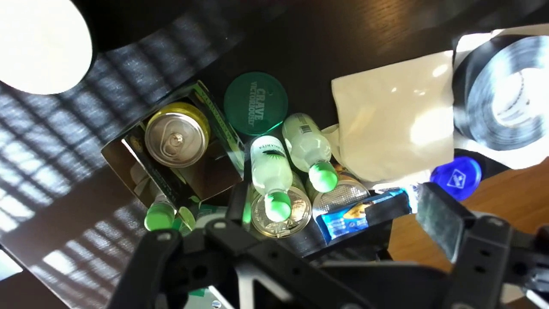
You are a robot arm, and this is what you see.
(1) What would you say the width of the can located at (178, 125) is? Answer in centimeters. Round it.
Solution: 6
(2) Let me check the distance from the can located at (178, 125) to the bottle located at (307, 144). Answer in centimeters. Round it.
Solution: 14
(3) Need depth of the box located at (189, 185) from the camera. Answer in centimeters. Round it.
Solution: 34
